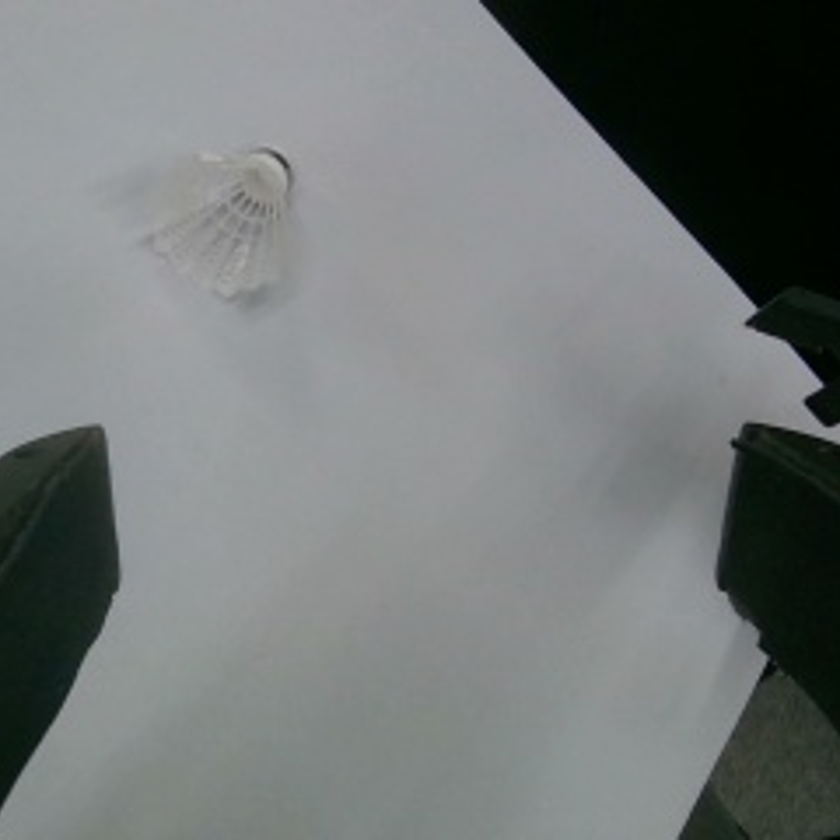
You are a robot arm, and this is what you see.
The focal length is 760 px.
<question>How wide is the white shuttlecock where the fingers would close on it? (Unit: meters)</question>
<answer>0.058</answer>
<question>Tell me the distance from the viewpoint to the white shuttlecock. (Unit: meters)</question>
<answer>0.361</answer>
